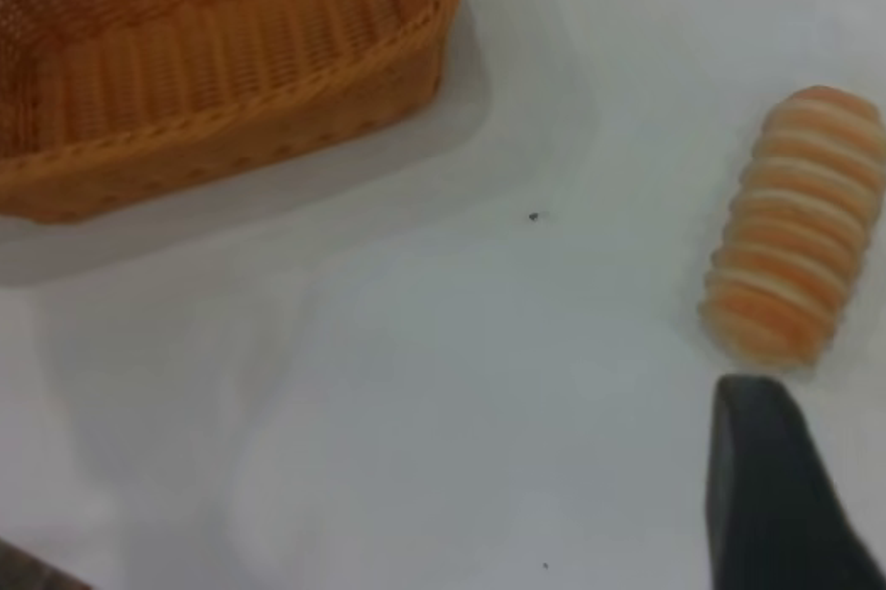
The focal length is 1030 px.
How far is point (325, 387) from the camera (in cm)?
50.4
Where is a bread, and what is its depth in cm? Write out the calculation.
Position in the image: (797, 229)
Opposite edges: (731, 203), (866, 251)
Size in pixels = √((866 − 731)² + (251 − 203)²) = 143 px
True size ≈ 6.4 cm
Distance from the camera = focal length × true size ÷ size in pixels = 1030 × 6.4 ÷ 143 = 46.1 cm
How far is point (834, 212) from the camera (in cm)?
47.2
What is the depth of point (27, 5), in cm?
60.4
